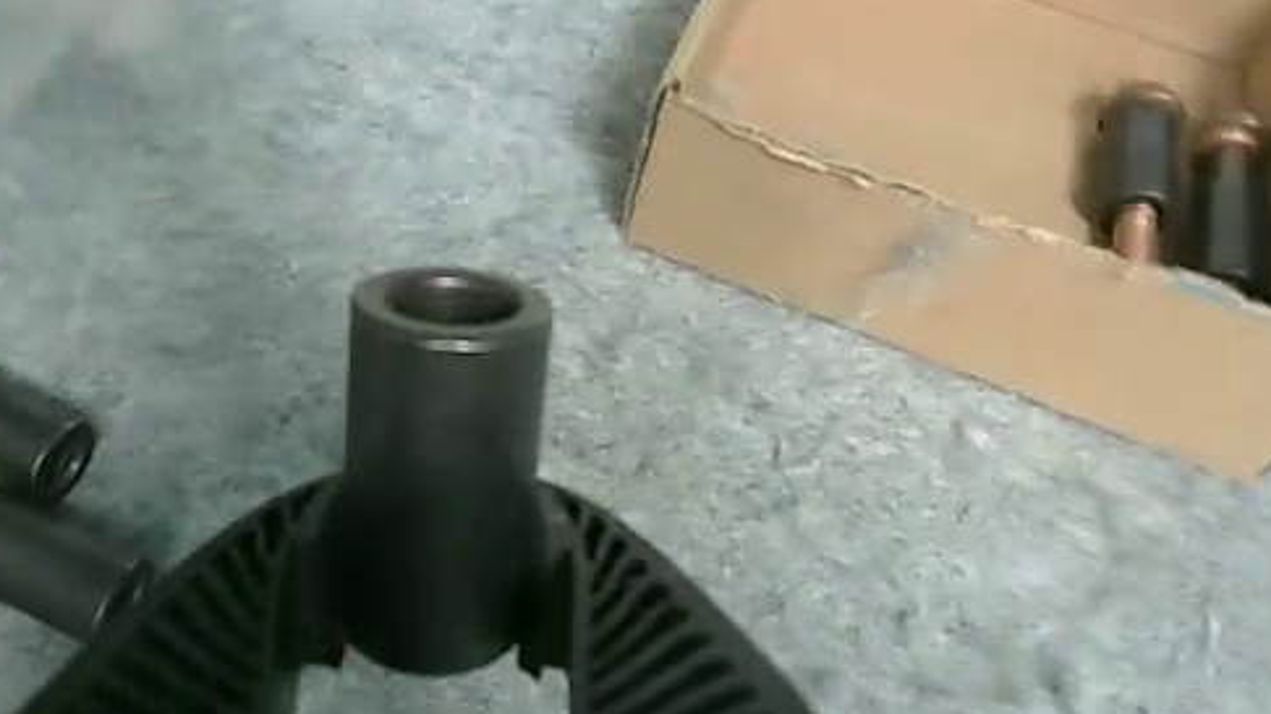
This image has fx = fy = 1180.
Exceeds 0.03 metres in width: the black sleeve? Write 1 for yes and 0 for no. 0
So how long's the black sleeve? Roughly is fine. 0.04 metres
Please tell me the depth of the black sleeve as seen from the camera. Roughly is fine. 0.10 metres
